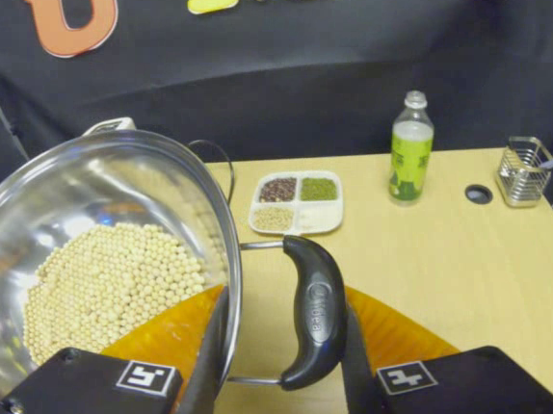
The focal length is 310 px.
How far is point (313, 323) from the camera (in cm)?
10.4
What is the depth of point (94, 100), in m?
0.707
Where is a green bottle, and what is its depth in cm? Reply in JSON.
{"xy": [412, 125], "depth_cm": 42.1}
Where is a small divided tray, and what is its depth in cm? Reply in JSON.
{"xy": [314, 217], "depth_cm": 50.5}
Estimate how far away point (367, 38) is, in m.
0.599
